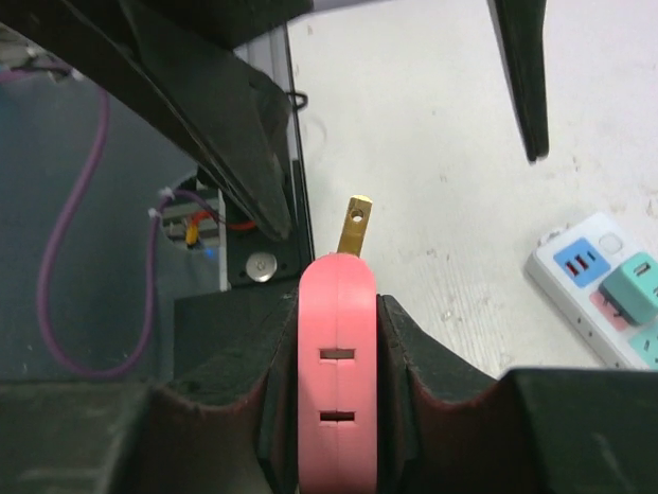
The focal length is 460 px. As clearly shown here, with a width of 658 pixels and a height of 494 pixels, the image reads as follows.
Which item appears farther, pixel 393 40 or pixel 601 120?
pixel 393 40

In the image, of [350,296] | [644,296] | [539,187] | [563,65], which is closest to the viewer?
[350,296]

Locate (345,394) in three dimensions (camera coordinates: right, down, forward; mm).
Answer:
(4, 30, 92)

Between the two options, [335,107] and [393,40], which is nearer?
[335,107]

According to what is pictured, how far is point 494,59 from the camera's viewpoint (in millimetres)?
518

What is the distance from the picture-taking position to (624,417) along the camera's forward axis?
0.031 m

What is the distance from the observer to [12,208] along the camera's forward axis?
527mm

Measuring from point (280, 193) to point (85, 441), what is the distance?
0.491ft

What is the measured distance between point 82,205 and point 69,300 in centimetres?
11.2

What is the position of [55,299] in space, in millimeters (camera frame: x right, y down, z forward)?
(-270, 52, 465)

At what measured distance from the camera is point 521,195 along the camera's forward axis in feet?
1.435

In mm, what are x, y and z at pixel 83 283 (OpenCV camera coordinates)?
(-245, 36, 468)

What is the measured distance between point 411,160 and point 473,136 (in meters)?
0.071

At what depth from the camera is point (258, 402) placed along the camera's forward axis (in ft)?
0.225

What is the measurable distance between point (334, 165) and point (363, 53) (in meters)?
0.168

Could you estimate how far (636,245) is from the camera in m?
0.366

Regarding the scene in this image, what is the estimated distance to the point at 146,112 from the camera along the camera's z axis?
143 millimetres

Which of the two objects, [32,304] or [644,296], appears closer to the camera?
[644,296]

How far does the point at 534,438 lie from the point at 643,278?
34.8 cm

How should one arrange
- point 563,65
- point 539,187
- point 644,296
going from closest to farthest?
1. point 644,296
2. point 539,187
3. point 563,65

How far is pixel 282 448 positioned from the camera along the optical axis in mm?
86

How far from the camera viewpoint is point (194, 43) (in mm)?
154

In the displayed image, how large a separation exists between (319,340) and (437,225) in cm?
36.2
